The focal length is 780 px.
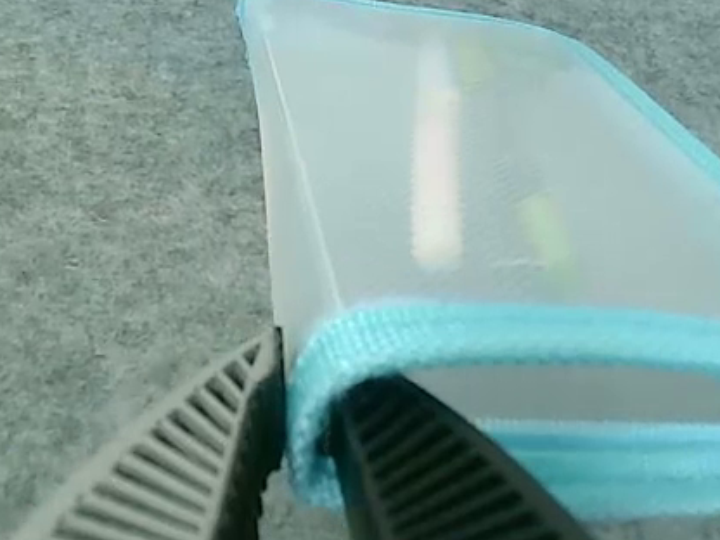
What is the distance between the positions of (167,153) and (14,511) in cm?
11.3

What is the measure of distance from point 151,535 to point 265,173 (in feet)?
0.53

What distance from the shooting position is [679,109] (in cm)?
28.8

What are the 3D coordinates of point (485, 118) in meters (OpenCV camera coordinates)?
(0.039, -0.047, 0.238)

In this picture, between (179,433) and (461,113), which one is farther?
(461,113)

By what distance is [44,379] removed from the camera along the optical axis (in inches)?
7.84

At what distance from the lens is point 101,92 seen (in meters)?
0.26

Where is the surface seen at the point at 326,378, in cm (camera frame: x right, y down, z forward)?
(-0.5, 1.5, 11.3)

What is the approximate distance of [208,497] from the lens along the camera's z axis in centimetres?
9.1

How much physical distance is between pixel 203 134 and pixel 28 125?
0.173 ft

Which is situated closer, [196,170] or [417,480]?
[417,480]

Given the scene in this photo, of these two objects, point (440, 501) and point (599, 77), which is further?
point (599, 77)

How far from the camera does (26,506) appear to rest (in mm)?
182

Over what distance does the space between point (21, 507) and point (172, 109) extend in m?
0.13

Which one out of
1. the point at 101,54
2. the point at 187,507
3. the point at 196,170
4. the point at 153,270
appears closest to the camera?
the point at 187,507

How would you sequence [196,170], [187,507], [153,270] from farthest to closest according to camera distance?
[196,170]
[153,270]
[187,507]

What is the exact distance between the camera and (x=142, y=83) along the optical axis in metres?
0.26

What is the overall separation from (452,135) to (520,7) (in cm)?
11.3

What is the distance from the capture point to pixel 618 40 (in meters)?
0.31

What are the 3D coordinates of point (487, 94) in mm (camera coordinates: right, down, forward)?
(41, -57, 251)

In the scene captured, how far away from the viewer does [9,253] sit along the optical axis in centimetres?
21.9

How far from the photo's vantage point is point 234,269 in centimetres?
22.4

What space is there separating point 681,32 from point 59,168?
0.803 ft
